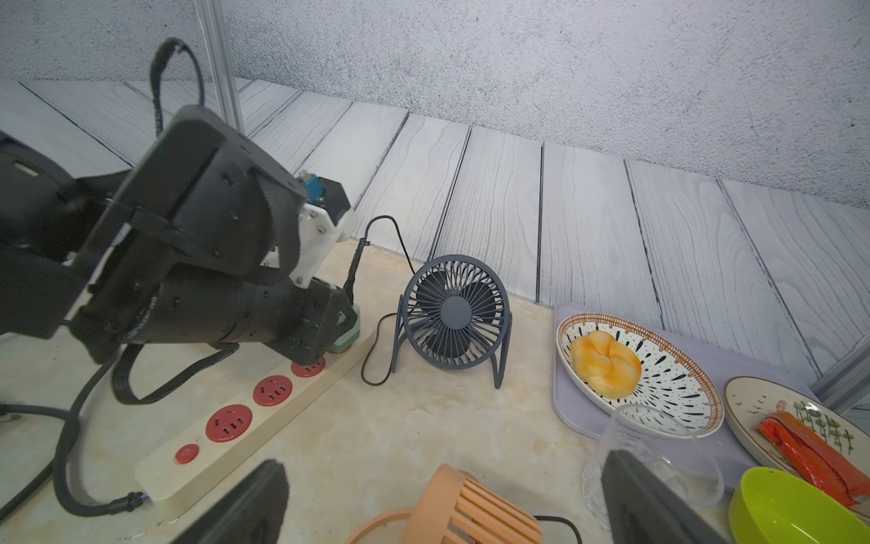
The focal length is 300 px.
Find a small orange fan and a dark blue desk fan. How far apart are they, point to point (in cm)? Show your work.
Small orange fan: pixel (471, 513), depth ≈ 15.4 cm
Dark blue desk fan: pixel (453, 313), depth ≈ 35.5 cm
Gap across the image ≈ 8.0 cm
Depth gap = 35.5 − 15.4 = 20.1 cm
Total distance = √(gap across the image² + depth gap²) = √(8.0² + 20.1²) = 21.6 cm
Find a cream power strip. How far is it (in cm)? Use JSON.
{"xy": [245, 418], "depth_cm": 29.0}
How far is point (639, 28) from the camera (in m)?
0.505
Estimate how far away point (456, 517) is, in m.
0.147
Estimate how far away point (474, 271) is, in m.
0.365
